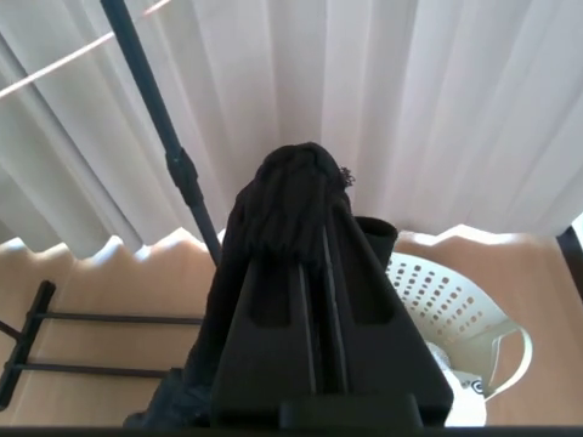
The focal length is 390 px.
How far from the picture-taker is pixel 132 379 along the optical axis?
1132mm

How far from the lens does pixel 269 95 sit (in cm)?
90.4

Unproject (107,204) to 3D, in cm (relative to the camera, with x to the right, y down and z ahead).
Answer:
(-55.4, -4.3, 116.4)

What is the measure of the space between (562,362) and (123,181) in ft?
4.399

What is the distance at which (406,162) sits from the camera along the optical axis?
1038mm

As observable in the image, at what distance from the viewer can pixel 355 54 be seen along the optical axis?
798mm

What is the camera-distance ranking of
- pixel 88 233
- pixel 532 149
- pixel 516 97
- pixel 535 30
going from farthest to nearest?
pixel 88 233
pixel 532 149
pixel 516 97
pixel 535 30

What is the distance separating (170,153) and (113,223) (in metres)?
0.867

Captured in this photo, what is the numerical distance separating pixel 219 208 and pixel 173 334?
1.385ft

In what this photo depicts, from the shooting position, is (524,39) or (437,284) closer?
(524,39)

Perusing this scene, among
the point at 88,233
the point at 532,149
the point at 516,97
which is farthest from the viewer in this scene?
the point at 88,233

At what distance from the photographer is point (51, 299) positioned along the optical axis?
4.242 feet

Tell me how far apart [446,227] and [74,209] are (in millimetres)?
1203

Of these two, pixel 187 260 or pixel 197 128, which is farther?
pixel 187 260

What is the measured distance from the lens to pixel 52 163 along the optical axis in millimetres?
1084

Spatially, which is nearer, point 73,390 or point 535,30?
point 535,30

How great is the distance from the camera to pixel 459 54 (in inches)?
30.83

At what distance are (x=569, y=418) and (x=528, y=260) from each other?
1.540ft

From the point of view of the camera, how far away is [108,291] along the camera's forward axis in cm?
130.5

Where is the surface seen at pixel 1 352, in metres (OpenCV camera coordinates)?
(-0.916, 0.425, 1.198)

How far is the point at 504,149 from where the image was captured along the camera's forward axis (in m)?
0.999

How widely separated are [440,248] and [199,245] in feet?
2.724

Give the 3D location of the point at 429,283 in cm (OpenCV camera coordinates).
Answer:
(34.8, 16.4, 100.5)
